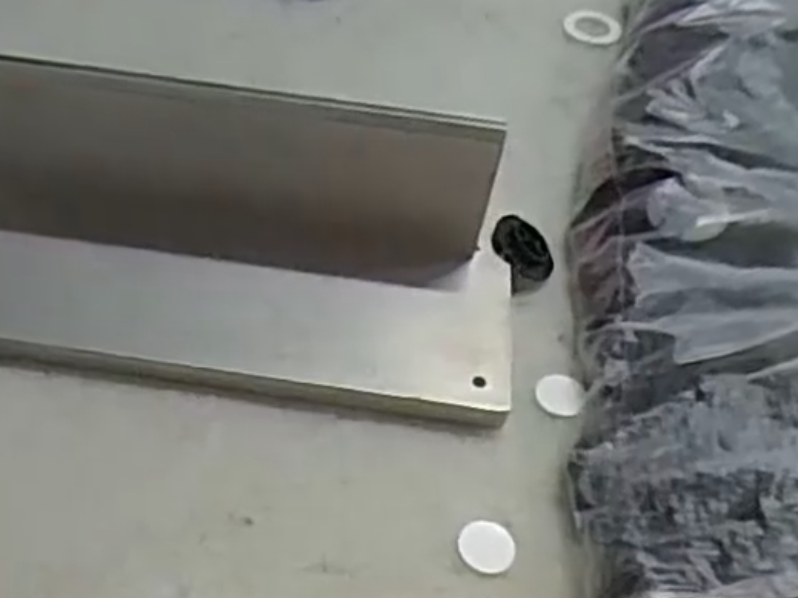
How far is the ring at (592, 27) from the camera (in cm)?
46.0
